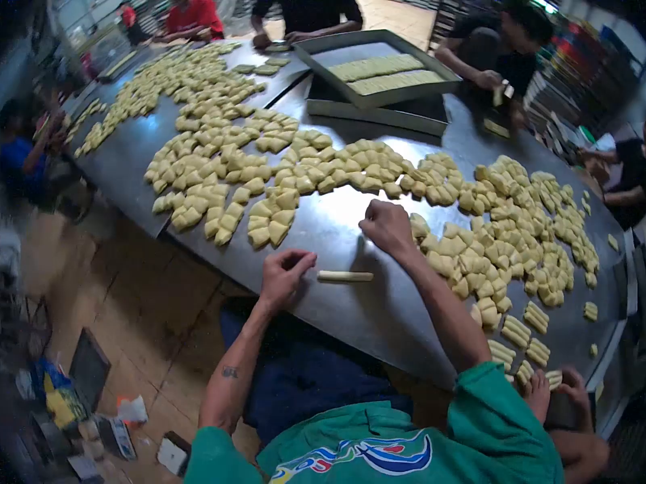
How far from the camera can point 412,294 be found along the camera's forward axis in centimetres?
45.2

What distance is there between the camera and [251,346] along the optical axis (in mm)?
365

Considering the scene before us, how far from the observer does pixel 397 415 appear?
376 millimetres

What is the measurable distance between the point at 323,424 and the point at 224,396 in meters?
0.199

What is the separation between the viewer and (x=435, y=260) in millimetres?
486

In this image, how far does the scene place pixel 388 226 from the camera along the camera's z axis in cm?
37.3

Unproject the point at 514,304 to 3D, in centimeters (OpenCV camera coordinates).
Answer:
(45.0, 14.3, 44.2)

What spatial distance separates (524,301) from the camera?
445 mm

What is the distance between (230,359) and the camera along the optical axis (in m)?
0.342

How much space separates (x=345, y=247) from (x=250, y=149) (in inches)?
14.12

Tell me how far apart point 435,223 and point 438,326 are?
0.261m

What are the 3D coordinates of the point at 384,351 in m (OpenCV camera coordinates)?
(0.116, 0.209, 0.431)

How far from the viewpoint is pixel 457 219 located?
0.530 metres

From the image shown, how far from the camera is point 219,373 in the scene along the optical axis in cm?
33.2

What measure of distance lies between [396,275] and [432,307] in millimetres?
132

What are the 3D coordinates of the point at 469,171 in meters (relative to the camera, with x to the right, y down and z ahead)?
(0.428, -0.212, 0.620)

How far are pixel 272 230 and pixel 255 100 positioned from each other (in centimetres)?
47.1
